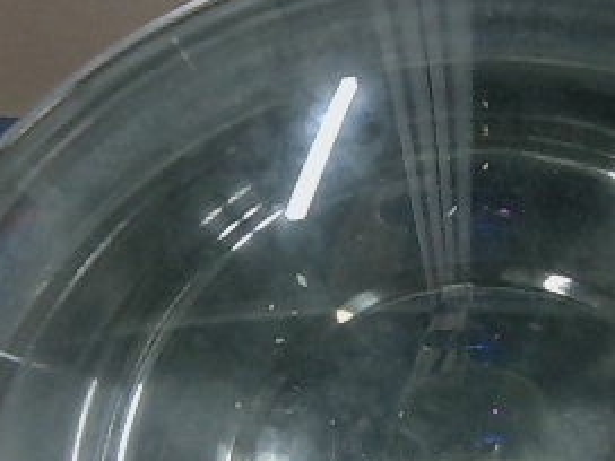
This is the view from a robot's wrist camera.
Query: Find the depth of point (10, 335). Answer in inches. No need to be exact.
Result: 8
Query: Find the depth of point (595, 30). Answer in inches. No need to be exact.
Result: 7
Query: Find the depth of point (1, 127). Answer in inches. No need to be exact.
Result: 13
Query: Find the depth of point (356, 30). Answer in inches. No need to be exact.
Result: 7
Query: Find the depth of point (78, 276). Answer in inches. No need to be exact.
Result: 8
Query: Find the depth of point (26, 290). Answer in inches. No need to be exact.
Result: 7
